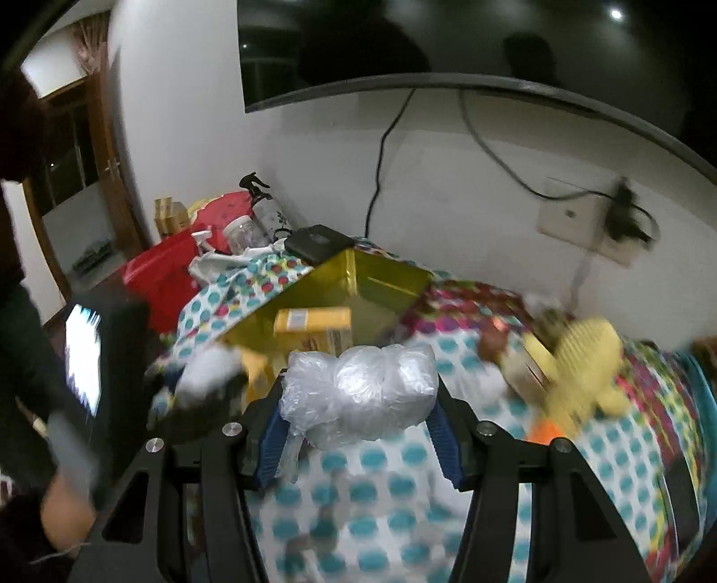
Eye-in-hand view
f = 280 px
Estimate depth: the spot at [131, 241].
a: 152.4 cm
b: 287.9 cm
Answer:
a
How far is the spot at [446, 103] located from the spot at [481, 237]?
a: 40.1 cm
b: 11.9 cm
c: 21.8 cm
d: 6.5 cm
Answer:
c
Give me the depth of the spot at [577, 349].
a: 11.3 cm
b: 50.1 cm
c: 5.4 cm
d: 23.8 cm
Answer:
d
